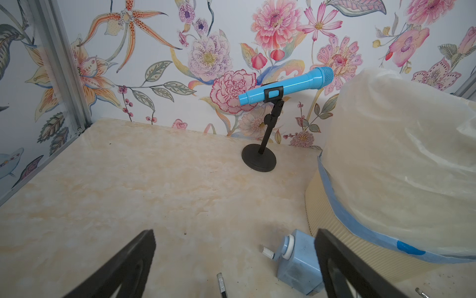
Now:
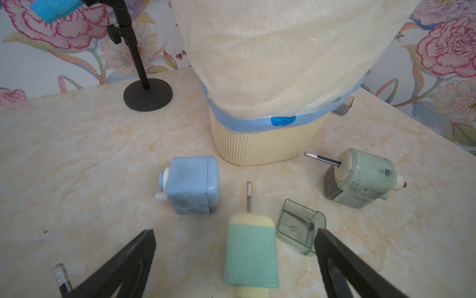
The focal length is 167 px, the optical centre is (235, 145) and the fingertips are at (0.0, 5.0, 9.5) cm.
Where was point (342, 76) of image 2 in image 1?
out of view
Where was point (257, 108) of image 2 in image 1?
[389, 228]
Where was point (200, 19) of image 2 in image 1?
[372, 157]
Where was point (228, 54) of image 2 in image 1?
[387, 185]
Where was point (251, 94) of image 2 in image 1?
[391, 217]
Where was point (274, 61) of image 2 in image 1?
[427, 207]
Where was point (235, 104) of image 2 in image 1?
[369, 216]
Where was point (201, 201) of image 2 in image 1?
[312, 281]
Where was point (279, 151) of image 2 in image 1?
[381, 269]
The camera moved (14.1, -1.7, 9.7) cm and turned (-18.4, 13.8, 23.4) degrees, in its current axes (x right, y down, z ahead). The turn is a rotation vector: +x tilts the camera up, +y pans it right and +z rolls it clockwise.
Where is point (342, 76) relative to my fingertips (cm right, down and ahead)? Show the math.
In image 1: out of view, so can't triangulate
Depth ≈ 18.5 cm
Right of the camera ≈ 11.8 cm
Down from the camera ≈ -7.1 cm
Offset = (right, down, depth) - fingertips = (11.8, -7.1, 18.5) - (0.0, 5.0, 9.5) = (11.8, -12.1, 9.0) cm
If I closed now, would that point be between the fingertips? no
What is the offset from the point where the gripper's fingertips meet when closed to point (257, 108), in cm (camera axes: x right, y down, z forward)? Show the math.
In image 1: (389, 228)
Lens distortion: small
Without the rotation = (389, 228) rotated by (18.4, -13.8, -23.4) degrees = (329, 116)
Shift in x = 329 - 257 = 72 px
Pixels from centre = 329 - 235 = 94 px
Depth = (focal length × move right - pixels from centre × move ahead) / shift = (167 × 14.1 - 94 × 9.7) / 72 = (2354.7 - 911.8) / 72 = 1442.9 / 72 = 20.0 cm
Right of the camera ≈ 2.6 cm
Down from the camera ≈ -4.1 cm
Offset = (right, down, depth) - fingertips = (2.6, -4.1, 20.0) - (0.0, 5.0, 9.5) = (2.6, -9.1, 10.5) cm
If I closed now, would that point be between the fingertips? no
